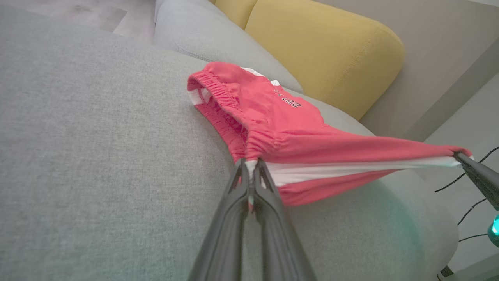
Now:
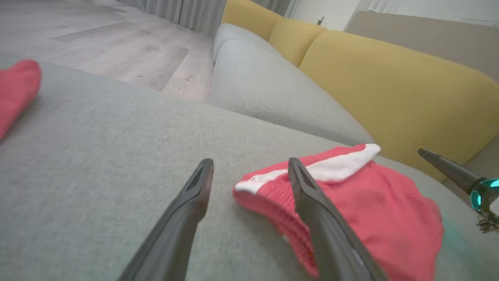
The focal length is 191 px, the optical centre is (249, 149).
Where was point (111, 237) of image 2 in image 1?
[50, 79]
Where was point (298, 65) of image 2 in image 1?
[244, 28]
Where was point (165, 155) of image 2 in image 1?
[91, 52]
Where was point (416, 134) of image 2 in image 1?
[332, 78]
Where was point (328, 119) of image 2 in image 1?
[260, 67]
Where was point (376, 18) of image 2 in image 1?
out of view
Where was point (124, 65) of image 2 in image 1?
hidden
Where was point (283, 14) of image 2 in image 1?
out of view
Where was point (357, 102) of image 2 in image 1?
[291, 57]
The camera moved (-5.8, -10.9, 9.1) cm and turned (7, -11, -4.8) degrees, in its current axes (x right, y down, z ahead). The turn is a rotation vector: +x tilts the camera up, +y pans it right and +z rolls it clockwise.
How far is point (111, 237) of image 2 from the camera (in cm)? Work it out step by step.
Match in image 1: (50, 79)
Lens distortion: too large to triangulate
Estimated depth ≈ 11.3 cm
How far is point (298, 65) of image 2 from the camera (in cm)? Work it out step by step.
Match in image 1: (244, 28)
Lens distortion: small
Corrected for the turn = (244, 28) rotated by (-7, 11, 4.8) degrees = (289, 58)
Shift in x = 289 − 298 = -9 px, too small to triangulate
Estimated depth ≈ 155.3 cm
